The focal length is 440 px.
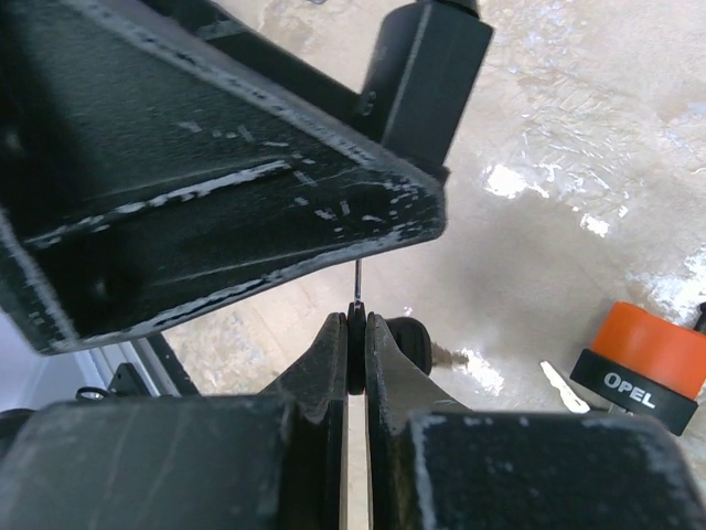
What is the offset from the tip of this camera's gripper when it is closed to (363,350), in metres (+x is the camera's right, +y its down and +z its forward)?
(0.002, 0.004, -0.030)

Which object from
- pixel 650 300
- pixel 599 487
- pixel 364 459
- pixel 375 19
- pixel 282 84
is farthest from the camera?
pixel 375 19

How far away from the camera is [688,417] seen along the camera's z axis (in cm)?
17.2

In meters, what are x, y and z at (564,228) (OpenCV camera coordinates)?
(0.106, -0.023, 0.225)

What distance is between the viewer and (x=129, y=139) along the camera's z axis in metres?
0.078

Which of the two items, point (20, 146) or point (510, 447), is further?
point (20, 146)

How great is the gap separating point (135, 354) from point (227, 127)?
43.6 cm

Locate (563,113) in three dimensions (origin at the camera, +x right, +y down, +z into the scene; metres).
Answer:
(0.108, -0.085, 0.232)

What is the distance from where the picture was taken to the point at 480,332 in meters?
0.245

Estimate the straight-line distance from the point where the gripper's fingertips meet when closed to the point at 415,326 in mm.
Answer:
36

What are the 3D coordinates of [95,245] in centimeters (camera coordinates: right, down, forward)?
(-5.3, -0.5, 8.5)

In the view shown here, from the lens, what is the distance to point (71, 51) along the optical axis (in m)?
0.071

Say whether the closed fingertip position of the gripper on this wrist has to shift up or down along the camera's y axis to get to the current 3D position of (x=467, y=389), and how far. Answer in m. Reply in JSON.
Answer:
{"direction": "down", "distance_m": 0.049}

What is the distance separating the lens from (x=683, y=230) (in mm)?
195

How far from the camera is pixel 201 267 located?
0.093 m

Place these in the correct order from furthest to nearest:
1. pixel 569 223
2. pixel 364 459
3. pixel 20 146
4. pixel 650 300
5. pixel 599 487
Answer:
pixel 364 459
pixel 569 223
pixel 650 300
pixel 20 146
pixel 599 487

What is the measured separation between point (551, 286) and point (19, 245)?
0.219 meters

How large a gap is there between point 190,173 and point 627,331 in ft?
0.612

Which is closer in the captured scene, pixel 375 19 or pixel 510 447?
pixel 510 447

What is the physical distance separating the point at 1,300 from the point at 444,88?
0.094 m

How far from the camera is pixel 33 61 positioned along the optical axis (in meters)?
0.071

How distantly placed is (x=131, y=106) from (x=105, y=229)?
0.081ft

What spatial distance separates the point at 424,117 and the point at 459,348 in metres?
0.179

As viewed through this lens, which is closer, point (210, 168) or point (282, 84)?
point (210, 168)

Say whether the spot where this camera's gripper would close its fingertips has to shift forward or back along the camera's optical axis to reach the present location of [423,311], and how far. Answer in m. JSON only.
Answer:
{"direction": "forward", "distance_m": 0.117}

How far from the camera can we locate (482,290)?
246 mm

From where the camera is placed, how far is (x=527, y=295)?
232 mm
